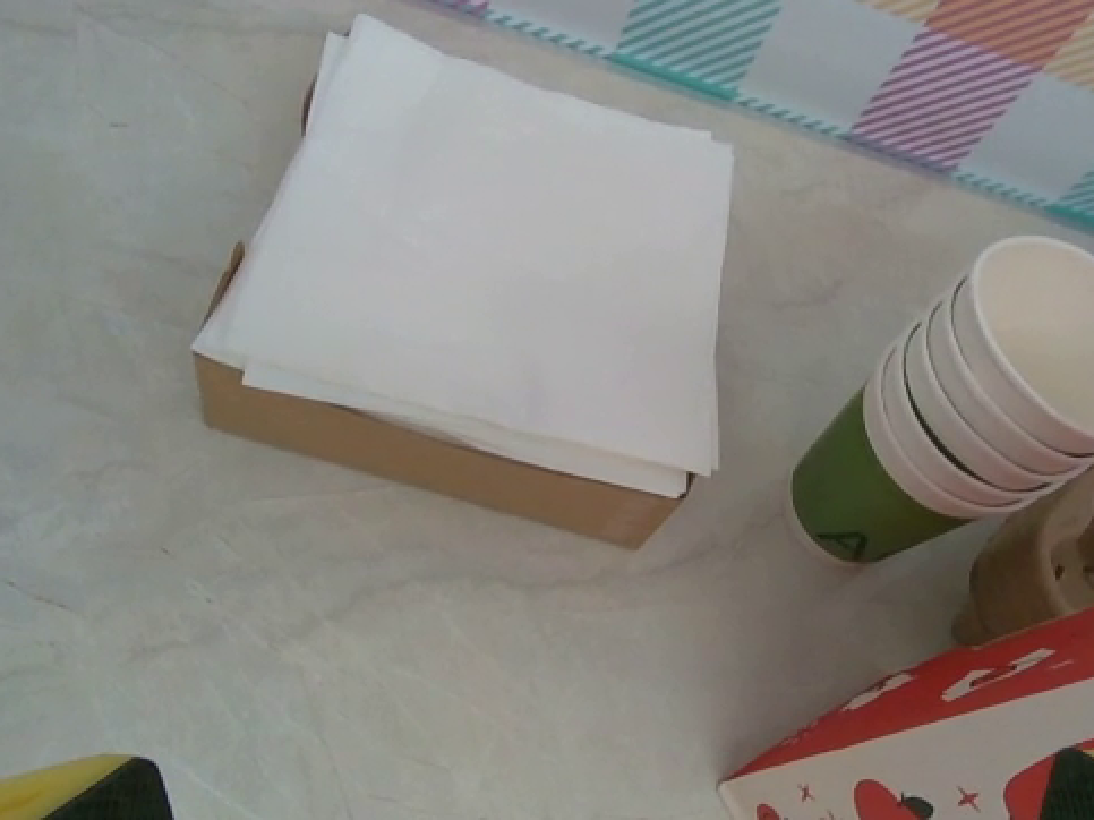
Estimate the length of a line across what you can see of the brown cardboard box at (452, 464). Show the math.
Physical size ≈ 20.1 cm
Edge pixels: (199, 389), (657, 526)
Size in the image = sqrt((657 - 199)^2 + (526 - 389)^2) = 478 px
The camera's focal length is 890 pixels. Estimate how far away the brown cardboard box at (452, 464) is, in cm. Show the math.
Depth = focal length * physical size / size in the image = 890 * 20.1 / 478 = 37.4 cm
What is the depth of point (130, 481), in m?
0.367
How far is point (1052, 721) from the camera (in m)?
0.218
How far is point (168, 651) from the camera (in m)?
0.343
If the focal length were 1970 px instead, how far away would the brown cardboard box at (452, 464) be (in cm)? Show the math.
Depth = focal length * physical size / size in the image = 1970 * 20.1 / 478 = 82.8 cm
